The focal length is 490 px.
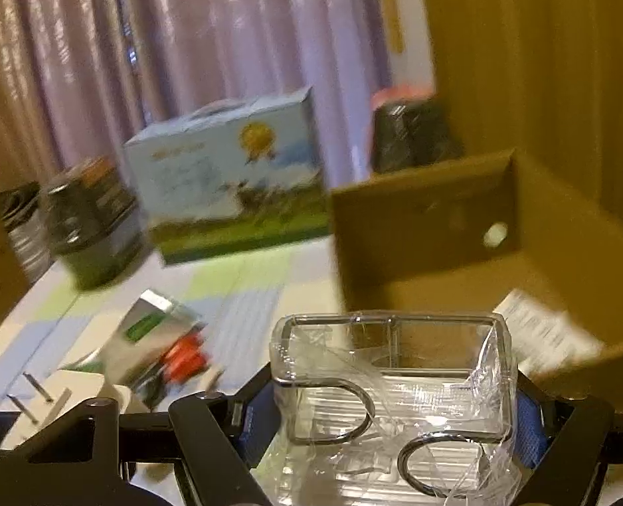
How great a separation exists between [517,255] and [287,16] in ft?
3.98

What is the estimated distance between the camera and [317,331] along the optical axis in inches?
5.63

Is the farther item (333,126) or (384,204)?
(333,126)

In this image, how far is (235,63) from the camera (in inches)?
60.62

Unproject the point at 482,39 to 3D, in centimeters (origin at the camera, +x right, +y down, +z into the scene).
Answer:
(27.1, -35.4, 73.0)

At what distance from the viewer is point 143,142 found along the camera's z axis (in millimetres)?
671

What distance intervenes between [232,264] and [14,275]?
1.16 metres

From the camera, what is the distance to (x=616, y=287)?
335 millimetres

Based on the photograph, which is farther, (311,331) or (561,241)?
(561,241)

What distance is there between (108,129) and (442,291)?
58.44 inches

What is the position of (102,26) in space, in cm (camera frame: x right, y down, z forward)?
(-73.8, -75.8, 146.9)

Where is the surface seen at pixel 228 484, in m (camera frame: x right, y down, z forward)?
(-0.013, 0.034, 0.067)

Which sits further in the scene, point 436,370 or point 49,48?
point 49,48

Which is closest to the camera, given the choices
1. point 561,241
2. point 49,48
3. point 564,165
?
point 561,241

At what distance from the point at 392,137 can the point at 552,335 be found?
14.61 inches

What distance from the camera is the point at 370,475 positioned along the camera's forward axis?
0.378 ft

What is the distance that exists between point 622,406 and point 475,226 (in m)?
0.33

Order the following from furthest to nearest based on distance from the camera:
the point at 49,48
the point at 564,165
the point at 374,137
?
the point at 49,48 > the point at 564,165 > the point at 374,137

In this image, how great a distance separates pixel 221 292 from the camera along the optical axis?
0.66m

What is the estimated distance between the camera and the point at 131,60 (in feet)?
4.95

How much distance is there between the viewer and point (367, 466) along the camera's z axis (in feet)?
0.38

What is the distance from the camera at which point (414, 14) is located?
821 millimetres

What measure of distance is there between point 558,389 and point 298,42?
146.9 cm
